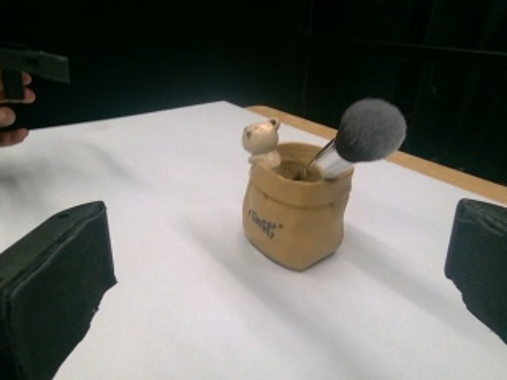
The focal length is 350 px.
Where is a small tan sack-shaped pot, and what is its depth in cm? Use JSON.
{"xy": [292, 208], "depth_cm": 24.0}
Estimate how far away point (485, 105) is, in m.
1.735
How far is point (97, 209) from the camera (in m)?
0.085
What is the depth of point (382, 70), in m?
1.499
